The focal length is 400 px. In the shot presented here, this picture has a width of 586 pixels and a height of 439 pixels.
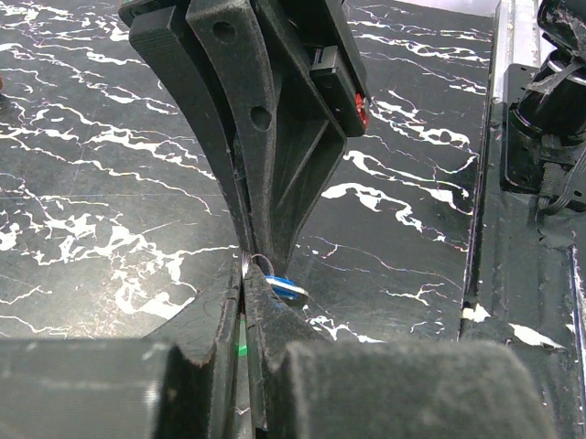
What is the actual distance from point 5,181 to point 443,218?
357 mm

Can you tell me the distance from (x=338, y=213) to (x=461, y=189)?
0.111 meters

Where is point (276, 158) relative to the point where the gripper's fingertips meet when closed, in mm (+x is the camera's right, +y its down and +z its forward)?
(12, -45, 18)

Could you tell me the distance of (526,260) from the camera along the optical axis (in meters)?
0.310

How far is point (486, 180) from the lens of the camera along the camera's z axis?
35.8 cm

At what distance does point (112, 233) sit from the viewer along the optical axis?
11.09 inches

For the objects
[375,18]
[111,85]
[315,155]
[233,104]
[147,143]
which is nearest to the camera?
[233,104]

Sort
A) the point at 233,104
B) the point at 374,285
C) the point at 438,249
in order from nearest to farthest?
the point at 233,104 → the point at 374,285 → the point at 438,249

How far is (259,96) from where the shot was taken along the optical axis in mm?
139

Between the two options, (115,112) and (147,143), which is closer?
(147,143)

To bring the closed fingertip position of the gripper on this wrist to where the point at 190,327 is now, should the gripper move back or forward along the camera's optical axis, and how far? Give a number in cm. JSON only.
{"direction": "back", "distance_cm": 6.7}

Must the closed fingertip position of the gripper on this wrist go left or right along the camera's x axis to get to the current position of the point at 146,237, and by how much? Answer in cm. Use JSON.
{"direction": "left", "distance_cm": 8.9}

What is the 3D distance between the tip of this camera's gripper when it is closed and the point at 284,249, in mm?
37

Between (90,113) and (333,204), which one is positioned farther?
(90,113)

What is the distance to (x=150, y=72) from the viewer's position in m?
0.414

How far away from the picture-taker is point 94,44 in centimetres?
44.2

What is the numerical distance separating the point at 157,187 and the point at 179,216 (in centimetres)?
3.6

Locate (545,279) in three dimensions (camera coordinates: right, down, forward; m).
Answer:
(0.179, 0.043, 0.301)

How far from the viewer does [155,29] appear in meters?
0.127

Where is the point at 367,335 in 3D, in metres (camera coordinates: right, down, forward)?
(0.046, 0.073, 0.256)

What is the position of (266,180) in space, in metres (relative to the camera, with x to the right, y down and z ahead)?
(-0.011, -0.015, 0.158)

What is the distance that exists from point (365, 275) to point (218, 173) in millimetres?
155

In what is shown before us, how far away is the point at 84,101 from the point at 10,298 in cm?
21.9

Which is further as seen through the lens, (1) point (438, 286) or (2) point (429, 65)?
(2) point (429, 65)

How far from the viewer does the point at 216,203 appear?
1.016ft

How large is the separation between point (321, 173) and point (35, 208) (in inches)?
9.25

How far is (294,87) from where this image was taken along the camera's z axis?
0.518ft
